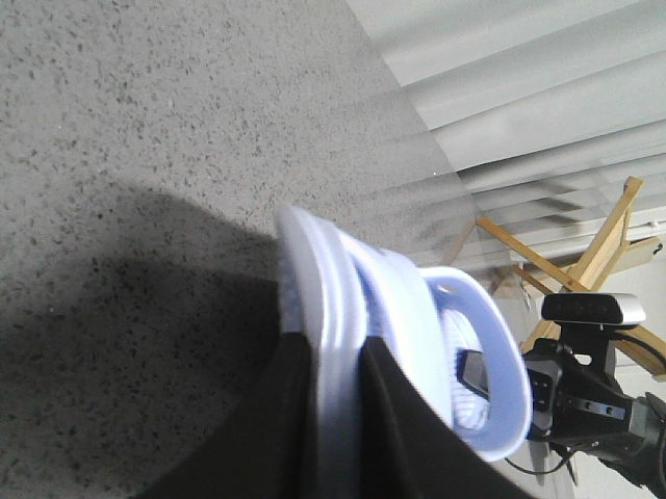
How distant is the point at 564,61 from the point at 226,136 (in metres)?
0.512

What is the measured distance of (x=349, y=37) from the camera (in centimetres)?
46.0

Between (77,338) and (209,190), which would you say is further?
(209,190)

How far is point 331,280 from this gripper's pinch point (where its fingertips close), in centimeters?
2.1

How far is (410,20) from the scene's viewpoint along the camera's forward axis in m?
0.517

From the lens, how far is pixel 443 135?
0.771 metres

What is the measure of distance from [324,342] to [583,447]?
1.092 feet

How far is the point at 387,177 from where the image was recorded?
48.7 centimetres

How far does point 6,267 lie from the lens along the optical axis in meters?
0.138

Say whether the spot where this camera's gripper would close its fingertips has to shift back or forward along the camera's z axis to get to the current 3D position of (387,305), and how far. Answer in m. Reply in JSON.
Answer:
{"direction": "forward", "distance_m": 0.047}

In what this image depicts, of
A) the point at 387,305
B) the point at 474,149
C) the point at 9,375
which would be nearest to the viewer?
the point at 9,375

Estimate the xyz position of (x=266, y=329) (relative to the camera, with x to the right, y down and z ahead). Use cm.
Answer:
(-3.2, 4.8, 24.7)

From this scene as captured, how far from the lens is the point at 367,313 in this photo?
15.7 centimetres

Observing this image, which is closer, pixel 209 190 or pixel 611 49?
pixel 209 190

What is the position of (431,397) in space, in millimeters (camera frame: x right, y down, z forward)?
(32, 56, 171)

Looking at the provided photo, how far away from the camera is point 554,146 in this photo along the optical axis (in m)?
0.816

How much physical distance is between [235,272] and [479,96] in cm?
52.4

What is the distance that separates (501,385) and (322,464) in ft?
0.603

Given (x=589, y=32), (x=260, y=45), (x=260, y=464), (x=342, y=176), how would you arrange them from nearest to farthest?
(x=260, y=464) < (x=260, y=45) < (x=342, y=176) < (x=589, y=32)

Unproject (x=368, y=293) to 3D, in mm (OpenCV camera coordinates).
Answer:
(11, 20, 161)

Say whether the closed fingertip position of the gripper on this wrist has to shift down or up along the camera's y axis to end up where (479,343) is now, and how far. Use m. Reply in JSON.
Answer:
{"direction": "down", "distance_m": 0.026}

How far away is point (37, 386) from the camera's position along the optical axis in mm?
139

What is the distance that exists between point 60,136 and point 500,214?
1.021 metres

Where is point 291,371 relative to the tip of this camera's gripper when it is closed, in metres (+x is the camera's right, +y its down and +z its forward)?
(-0.007, -0.007, -0.023)

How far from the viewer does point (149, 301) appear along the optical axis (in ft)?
0.595

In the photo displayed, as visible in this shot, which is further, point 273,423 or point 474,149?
point 474,149

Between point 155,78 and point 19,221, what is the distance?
0.088 m
